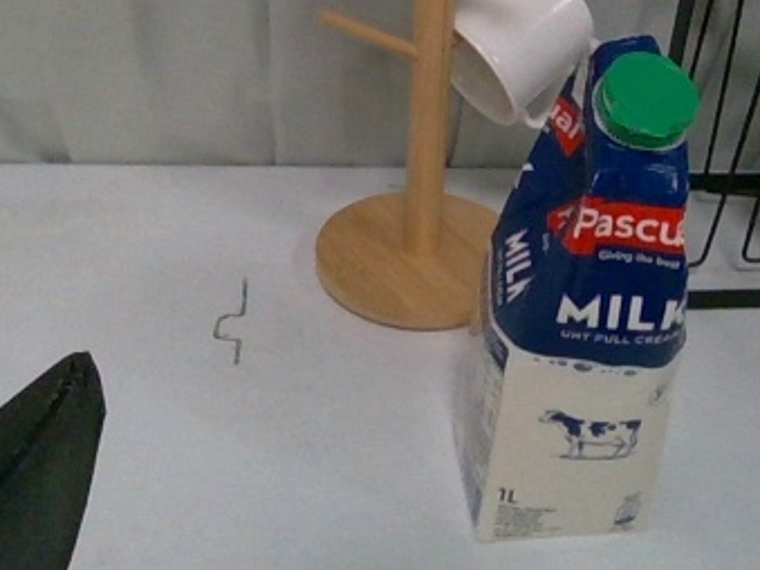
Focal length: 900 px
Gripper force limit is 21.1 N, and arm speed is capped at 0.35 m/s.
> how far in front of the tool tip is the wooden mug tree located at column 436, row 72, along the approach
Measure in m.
0.353 m
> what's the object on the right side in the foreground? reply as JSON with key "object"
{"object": "milk carton"}
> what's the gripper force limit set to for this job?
The gripper force limit is 21.1 N.
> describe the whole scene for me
A white tabletop holds a blue and white milk carton with a green cap, and behind it a wooden stand with a white mug hanging from it. There's a black wire rack at the right edge and a pale curtain-like backdrop behind. A dark gripper finger pokes in at the lower left, and a small squiggly line is visible on the table.
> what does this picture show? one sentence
A wrist-camera view of a white table with a carton of milk, a wooden stand holding a white mug, and part of a black wire rack.
